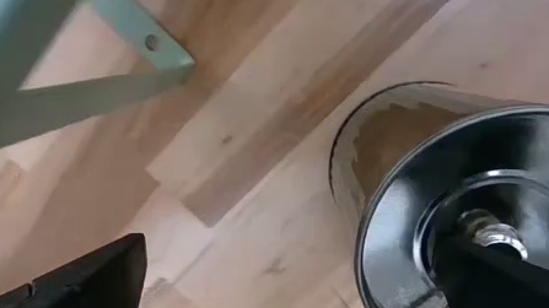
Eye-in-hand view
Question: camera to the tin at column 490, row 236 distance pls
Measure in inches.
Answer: 3.8

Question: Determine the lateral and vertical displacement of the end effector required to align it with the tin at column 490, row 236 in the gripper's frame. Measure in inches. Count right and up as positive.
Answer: [1.9, 0.5]

